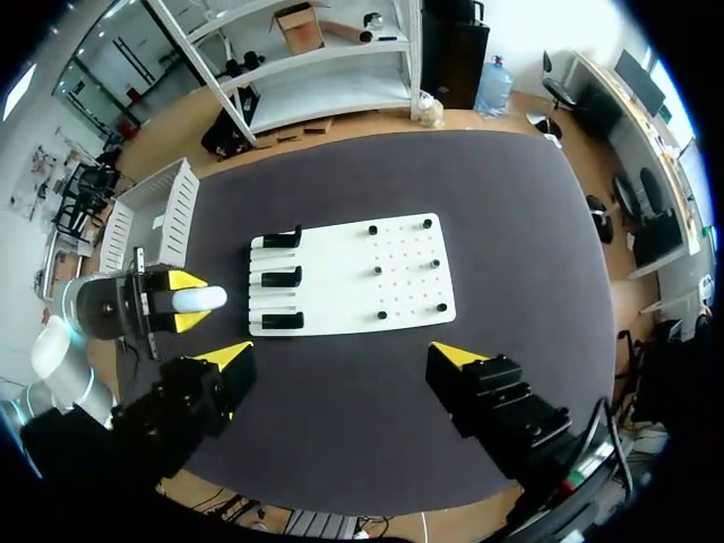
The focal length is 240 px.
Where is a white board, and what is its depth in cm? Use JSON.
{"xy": [341, 296], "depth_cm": 32.6}
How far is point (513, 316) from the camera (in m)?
0.28
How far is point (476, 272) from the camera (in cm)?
31.0
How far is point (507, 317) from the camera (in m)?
0.28
